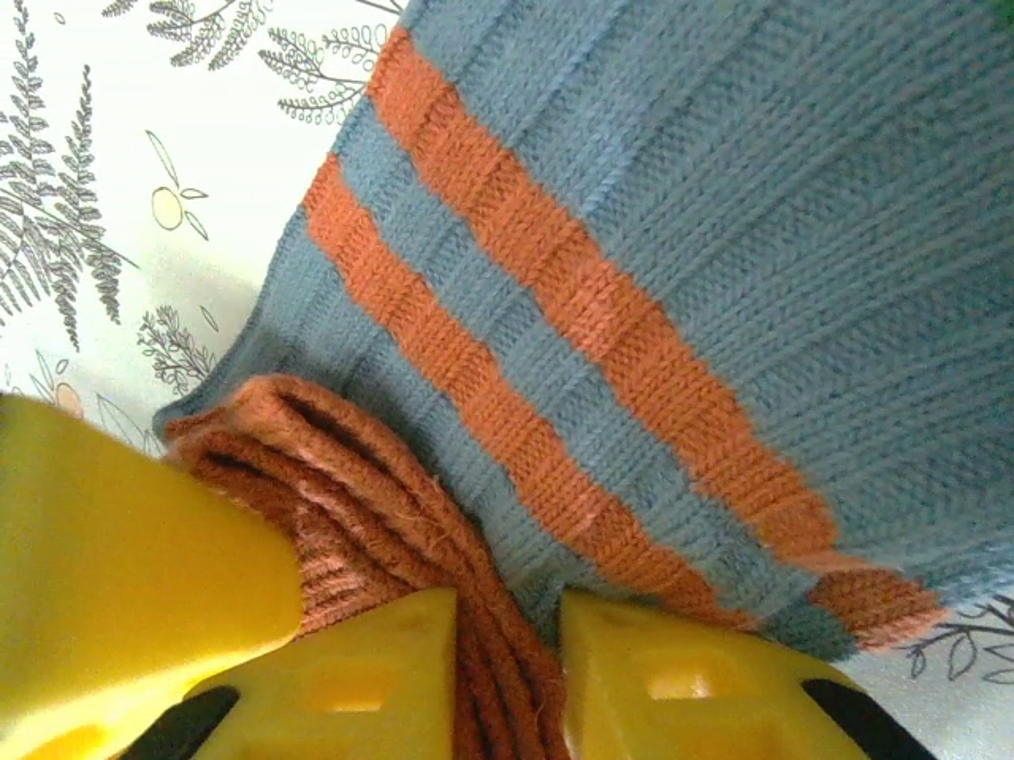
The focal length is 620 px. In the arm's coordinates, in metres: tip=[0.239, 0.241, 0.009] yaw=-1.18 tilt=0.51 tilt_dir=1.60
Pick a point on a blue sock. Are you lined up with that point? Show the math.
Blue sock: at (761, 238)
Spot straight below the gripper: (519, 615)
Offset right in the picture: about 0.030 m
Offset up in the picture: about 0.056 m
Picture right, in the arm's axes = (cos(yaw), sin(yaw)) = (cos(-1.18), sin(-1.18)) = (0.381, -0.925)
Picture up, in the arm's axes = (-sin(yaw), cos(yaw)) = (0.925, 0.381)
Move = offset right * picture right + offset up * picture up = 0.030 * (0.381, -0.925) + 0.056 * (0.925, 0.381) = (0.063, -0.006) m
Target = tip + move = (0.239, 0.241) + (0.063, -0.006) = (0.302, 0.235) m
Distance to move = sqrt(0.063^2 + (-0.006)^2) = 0.063 m
Lined up (within 0.02 m)? 0.063 >= 0.02, so no
